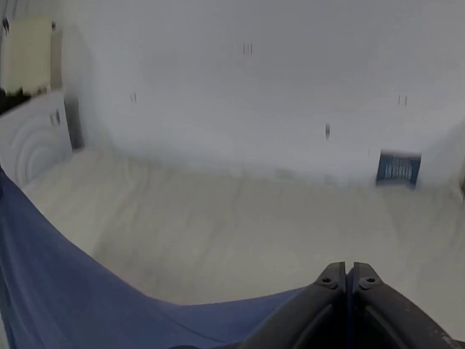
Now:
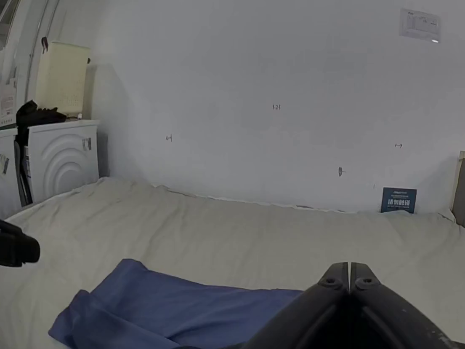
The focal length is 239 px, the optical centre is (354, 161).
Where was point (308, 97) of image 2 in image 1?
[288, 38]
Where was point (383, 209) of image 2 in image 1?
[379, 179]
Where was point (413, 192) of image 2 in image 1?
[417, 160]
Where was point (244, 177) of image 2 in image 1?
[216, 139]
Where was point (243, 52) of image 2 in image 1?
out of view
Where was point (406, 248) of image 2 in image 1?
[403, 245]
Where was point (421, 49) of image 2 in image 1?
out of view
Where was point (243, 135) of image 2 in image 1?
[211, 89]
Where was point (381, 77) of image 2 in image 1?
[385, 15]
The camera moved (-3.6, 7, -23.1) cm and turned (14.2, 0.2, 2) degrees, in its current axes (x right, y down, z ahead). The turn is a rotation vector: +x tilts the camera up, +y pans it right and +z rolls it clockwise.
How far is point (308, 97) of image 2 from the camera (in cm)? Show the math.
Same point in image 1: (288, 38)
Lens distortion: too large to triangulate
Depth ≈ 110.5 cm
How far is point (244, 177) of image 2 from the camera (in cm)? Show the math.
Same point in image 1: (216, 139)
Lens distortion: too large to triangulate
Depth ≈ 113.7 cm
